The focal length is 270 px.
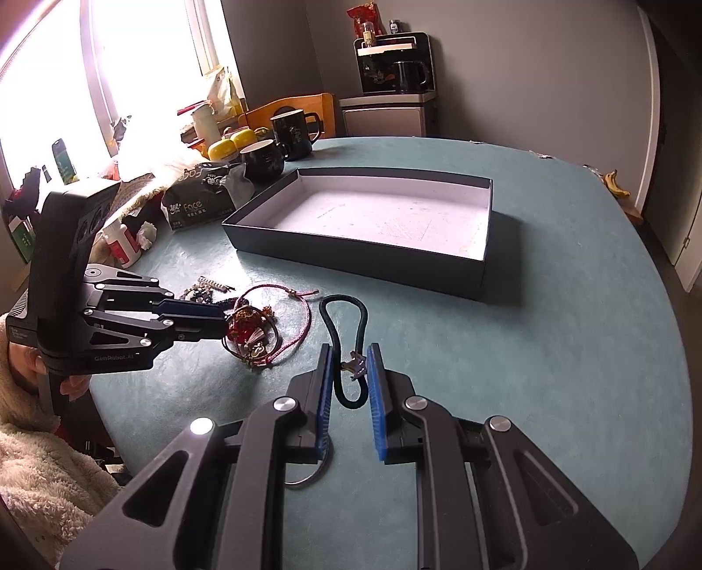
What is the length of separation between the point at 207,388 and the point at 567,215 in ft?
1.502

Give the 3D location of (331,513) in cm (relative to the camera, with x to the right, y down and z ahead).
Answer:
(-0.9, 12.7, 11.2)

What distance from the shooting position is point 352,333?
204 millimetres

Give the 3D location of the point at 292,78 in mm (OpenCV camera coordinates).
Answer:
(-294, -1122, 1107)

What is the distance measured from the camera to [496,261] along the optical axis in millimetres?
231

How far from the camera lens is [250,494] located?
0.042m

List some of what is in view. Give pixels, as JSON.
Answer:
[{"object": "black cord necklace", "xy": [342, 325]}]

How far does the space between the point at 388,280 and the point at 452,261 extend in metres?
0.065

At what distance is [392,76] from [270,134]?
2.781 ft

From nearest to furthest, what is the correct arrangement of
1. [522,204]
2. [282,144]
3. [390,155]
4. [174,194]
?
[522,204] < [174,194] < [390,155] < [282,144]

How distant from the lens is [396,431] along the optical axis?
0.224 ft

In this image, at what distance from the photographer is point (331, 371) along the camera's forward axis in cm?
10.0

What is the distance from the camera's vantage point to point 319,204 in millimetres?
368

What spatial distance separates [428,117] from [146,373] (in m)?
1.301

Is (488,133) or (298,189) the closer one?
(298,189)

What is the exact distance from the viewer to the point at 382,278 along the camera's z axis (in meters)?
0.239

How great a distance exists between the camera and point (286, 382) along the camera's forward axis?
0.182 metres

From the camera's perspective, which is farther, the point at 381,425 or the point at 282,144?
the point at 282,144
